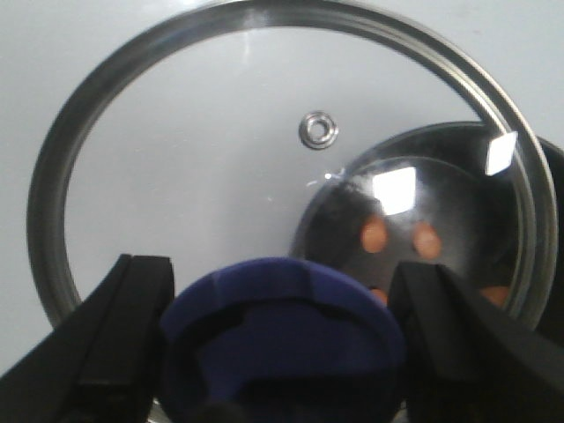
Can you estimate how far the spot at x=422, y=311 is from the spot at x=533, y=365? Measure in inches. Close to 1.0 in.
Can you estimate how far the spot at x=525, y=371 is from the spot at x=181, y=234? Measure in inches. Close to 10.1 in.
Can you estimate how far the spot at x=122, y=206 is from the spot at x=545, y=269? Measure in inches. Close to 10.4 in.
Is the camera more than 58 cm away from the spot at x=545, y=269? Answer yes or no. no
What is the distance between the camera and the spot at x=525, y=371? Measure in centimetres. Roughly 6.8 cm from the viewpoint.
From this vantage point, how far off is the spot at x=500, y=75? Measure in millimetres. The depth is 302 mm.
